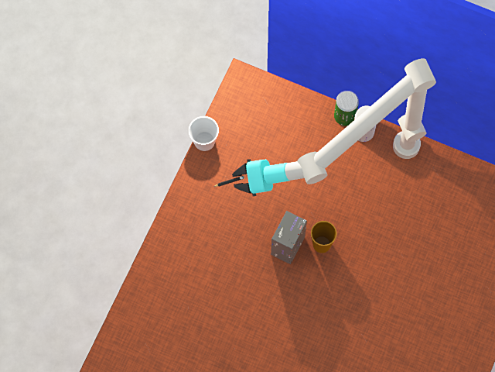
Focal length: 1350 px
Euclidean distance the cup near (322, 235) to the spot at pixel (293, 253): 0.13 m
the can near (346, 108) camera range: 3.91 m
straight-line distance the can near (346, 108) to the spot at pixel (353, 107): 0.02 m
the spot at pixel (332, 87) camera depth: 4.74 m
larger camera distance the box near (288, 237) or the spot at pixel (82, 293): the spot at pixel (82, 293)
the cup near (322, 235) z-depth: 3.90 m
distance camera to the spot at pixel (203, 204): 3.94 m
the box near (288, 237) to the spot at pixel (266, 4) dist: 1.66 m
